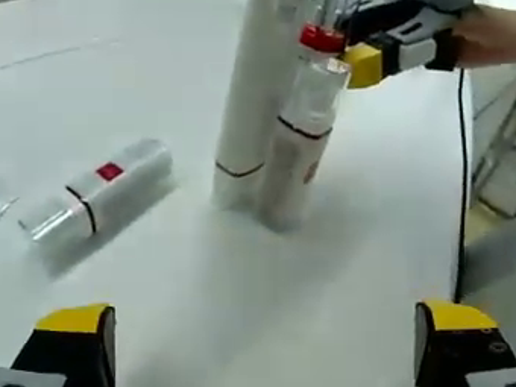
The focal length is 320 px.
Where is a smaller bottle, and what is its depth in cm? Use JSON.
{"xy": [304, 129], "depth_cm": 18.2}
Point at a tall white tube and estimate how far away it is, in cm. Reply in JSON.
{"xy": [263, 73], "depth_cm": 17.7}
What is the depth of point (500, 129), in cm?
173.7
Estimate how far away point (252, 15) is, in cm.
15.6
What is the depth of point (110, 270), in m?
0.168
